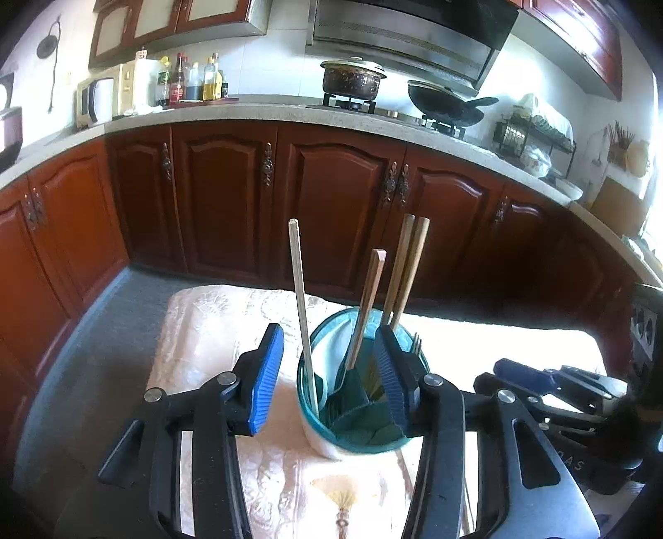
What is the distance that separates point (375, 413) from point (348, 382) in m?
0.044

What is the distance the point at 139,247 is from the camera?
38.59 inches

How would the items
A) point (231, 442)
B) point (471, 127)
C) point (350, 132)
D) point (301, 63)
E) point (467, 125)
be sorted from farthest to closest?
point (471, 127), point (301, 63), point (467, 125), point (350, 132), point (231, 442)

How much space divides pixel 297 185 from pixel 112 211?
2.889 feet

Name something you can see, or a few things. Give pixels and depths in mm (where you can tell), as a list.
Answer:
- teal glass utensil holder [352, 435]
- pot [352, 78]: 702 mm
- short brown stick [366, 306]: 205 mm
- pale chopstick [300, 298]

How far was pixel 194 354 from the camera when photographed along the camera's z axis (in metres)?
0.273

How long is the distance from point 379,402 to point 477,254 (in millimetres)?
906

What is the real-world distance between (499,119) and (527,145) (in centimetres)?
25.2

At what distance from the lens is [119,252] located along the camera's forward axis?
94.5 cm

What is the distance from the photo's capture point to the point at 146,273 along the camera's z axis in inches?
42.90

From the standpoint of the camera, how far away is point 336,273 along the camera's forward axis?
3.306 feet

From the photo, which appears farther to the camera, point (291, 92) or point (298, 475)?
point (291, 92)

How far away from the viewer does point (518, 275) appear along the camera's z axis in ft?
3.058

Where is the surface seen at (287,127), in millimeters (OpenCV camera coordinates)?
(-123, -437, 679)

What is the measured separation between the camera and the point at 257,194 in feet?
2.691

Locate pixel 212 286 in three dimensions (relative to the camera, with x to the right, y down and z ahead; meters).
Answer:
(-0.172, 0.022, 0.354)

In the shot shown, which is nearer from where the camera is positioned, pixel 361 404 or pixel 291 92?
pixel 361 404

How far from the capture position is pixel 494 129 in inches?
40.51
